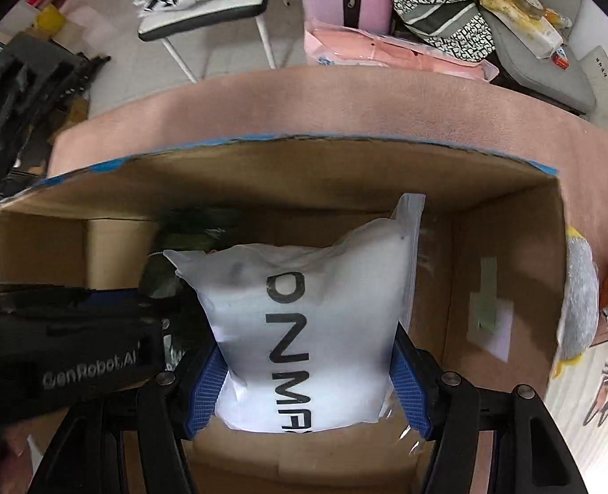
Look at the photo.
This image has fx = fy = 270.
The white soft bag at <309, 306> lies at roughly 88 mm from the camera.
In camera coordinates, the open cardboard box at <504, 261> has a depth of 107 mm.
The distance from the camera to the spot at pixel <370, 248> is 93 mm.
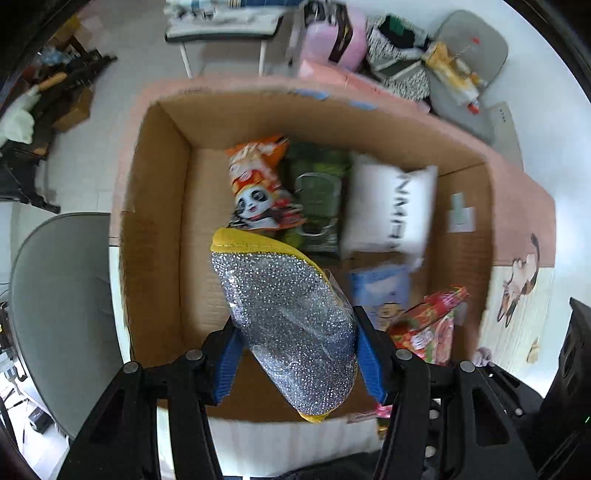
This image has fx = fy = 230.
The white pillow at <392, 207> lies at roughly 199 mm from the camera.
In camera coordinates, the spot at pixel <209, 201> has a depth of 228 mm.
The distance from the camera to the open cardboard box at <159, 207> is 171 mm.
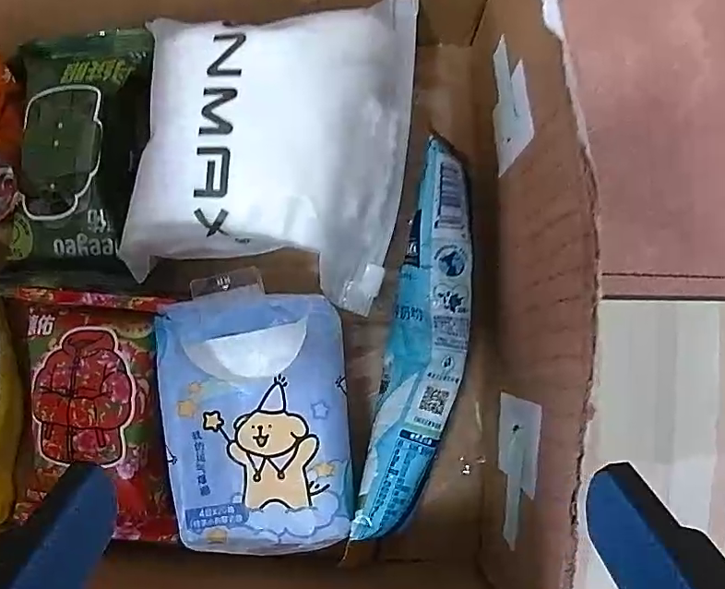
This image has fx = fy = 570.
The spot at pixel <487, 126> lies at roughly 231 mm from the camera.
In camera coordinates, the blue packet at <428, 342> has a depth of 216 mm.
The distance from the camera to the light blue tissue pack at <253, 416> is 209 mm.
